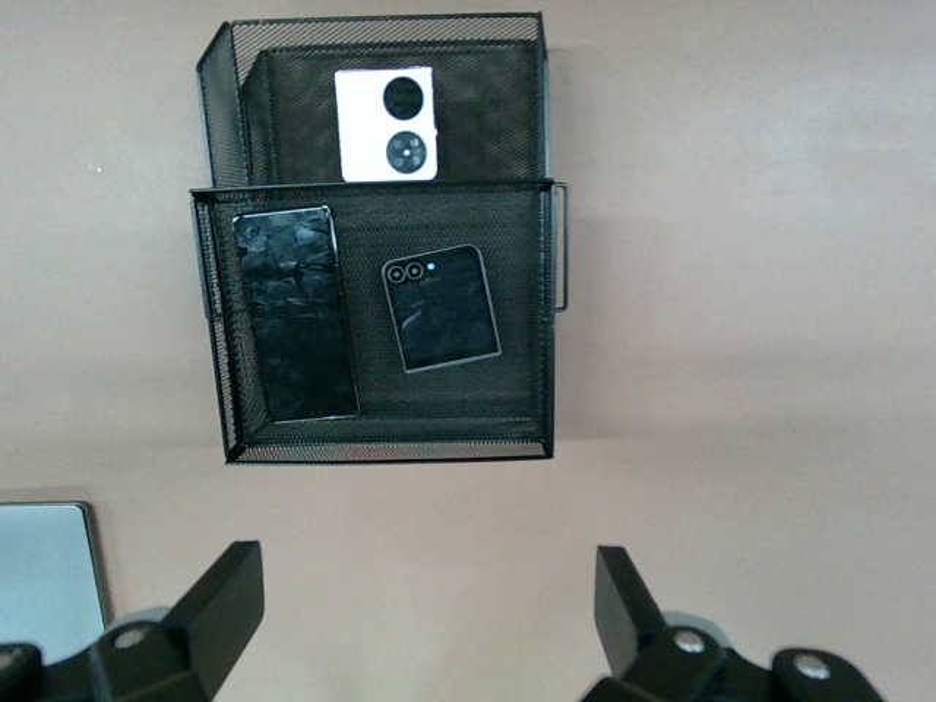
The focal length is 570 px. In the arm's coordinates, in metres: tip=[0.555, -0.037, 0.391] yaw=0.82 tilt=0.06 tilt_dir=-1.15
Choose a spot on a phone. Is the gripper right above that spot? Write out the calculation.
Phone: pixel (287, 249)
Going straight down, the gripper lands at: (466, 343)
Offset right in the picture ≈ -0.131 m
Offset up in the picture ≈ 0.092 m
Picture right, in the arm's axes = (cos(yaw), sin(yaw)) = (cos(0.82), sin(0.82)) = (0.682, 0.731)
Picture up, in the arm's axes = (-sin(yaw), cos(yaw)) = (-0.731, 0.682)
Move = offset right × picture right + offset up × picture up = -0.131 × (0.682, 0.731) + 0.092 × (-0.731, 0.682) = (-0.157, -0.033) m
Target = tip + move = (0.555, -0.037) + (-0.157, -0.033) = (0.398, -0.070) m
Length of the move = √((-0.157)² + (-0.033)²) = 0.160 m
Lined up (within 0.02 m)? 0.160 ≥ 0.02, so no
